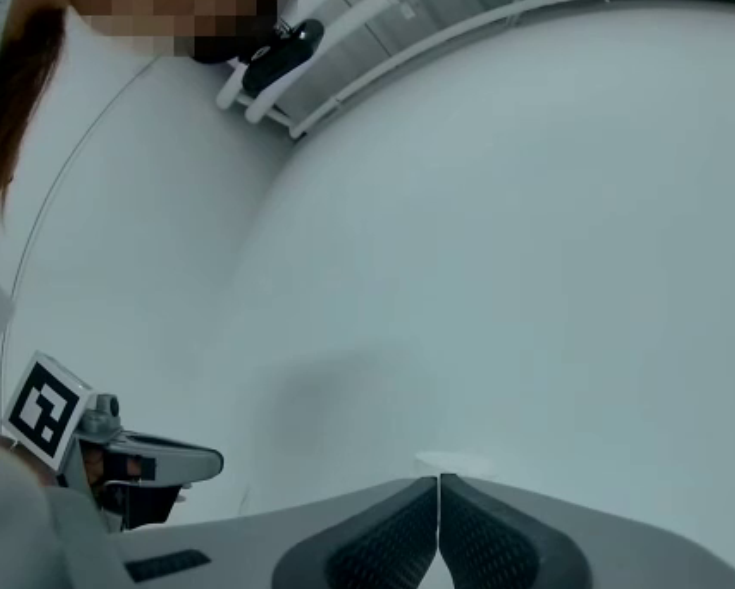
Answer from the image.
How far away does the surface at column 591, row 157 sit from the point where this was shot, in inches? The surface at column 591, row 157 sits about 9.7 inches away.
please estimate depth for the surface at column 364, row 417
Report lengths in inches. About 11.7 inches from the camera.
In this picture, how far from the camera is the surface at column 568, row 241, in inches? Estimated at 8.7 inches.
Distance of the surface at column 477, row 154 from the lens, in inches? I'd estimate 15.6 inches.
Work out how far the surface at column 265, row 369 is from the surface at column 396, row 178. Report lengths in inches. Roughly 18.4 inches.
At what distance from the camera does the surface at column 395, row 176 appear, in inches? The surface at column 395, row 176 sits about 20.9 inches away.
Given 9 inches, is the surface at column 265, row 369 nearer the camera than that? No
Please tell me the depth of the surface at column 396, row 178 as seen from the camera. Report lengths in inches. 20.6 inches or so.
